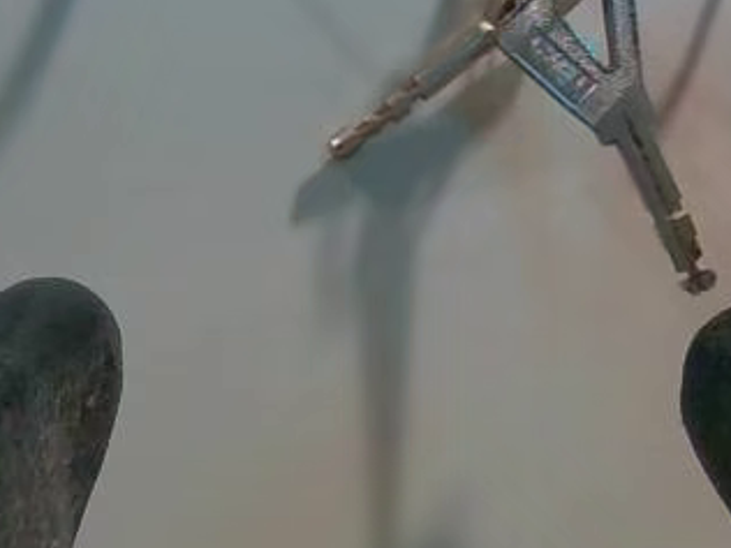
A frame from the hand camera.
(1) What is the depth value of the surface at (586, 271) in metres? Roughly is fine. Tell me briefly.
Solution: 0.19 m, roughly.
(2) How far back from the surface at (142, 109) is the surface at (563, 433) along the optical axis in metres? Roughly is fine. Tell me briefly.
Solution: I'd say 0.07 m.
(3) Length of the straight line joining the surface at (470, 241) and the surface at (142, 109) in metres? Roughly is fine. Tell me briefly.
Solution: 0.07 m or so.
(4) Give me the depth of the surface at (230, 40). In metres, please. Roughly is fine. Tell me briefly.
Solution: Looks like 0.14 m.
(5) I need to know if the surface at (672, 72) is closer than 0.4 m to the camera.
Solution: Yep
